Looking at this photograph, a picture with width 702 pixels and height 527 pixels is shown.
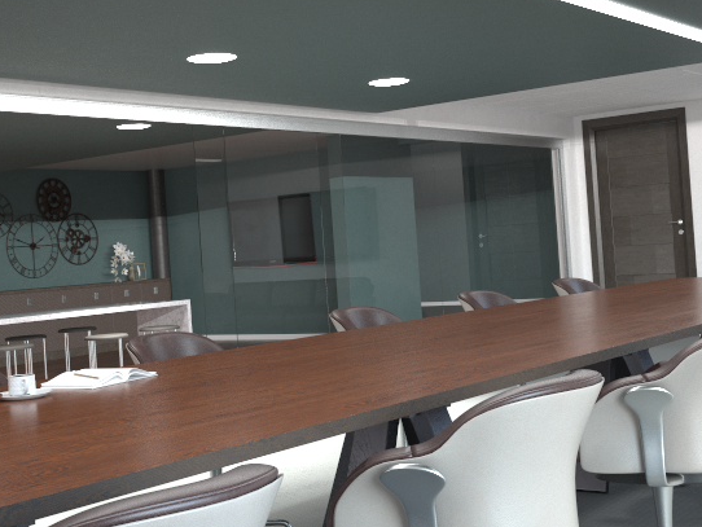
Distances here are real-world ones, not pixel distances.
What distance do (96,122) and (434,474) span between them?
252 inches

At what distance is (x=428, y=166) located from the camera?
30.9 feet

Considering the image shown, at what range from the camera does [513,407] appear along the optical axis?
79.7 inches

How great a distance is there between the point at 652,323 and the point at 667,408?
3.25 ft

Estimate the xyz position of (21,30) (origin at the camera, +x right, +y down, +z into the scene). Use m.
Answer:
(-1.38, -0.98, 4.76)

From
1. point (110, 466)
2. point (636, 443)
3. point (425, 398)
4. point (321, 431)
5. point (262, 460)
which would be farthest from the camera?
point (262, 460)

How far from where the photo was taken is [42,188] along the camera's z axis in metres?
13.5

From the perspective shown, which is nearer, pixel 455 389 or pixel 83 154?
pixel 455 389

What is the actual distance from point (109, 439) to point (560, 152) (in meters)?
9.71

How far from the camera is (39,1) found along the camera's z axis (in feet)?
14.0

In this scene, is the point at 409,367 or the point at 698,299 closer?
the point at 409,367

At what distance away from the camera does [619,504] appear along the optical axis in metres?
4.36

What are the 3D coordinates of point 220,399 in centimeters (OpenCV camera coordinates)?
(-29, 30, 256)

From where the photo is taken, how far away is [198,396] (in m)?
2.64

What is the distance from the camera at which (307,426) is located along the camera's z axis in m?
2.08

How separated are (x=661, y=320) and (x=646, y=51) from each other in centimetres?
299

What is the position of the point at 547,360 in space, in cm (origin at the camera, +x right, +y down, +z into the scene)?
(50, 25, 293)

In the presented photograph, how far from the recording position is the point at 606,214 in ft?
37.3

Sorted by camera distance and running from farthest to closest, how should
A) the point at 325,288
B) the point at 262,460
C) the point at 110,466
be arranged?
the point at 325,288
the point at 262,460
the point at 110,466

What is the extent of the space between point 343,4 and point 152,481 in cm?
328

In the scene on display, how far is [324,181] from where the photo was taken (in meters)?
8.27

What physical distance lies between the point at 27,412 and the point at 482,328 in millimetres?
1999

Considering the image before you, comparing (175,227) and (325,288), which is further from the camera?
(175,227)
